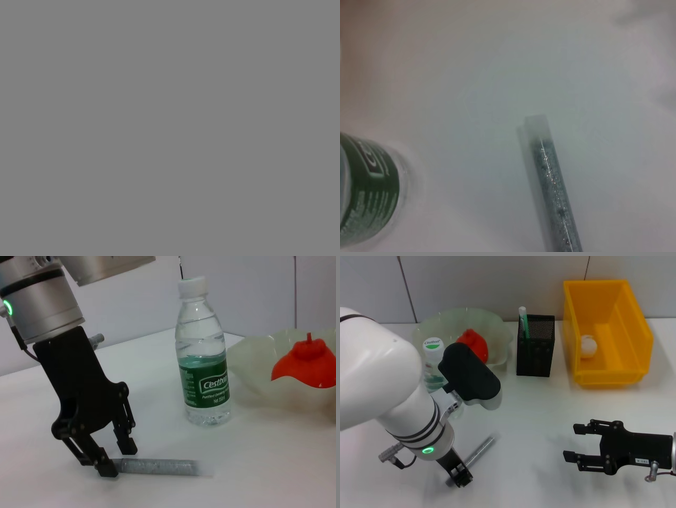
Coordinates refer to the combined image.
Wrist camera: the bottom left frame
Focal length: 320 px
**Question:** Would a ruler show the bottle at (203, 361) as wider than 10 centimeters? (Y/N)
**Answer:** N

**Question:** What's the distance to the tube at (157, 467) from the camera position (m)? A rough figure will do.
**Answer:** 0.35 meters

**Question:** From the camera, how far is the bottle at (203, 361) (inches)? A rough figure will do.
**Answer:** 15 inches

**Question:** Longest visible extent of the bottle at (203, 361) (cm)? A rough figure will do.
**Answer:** 18 centimeters

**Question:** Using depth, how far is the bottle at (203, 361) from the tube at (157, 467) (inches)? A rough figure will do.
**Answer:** 5 inches

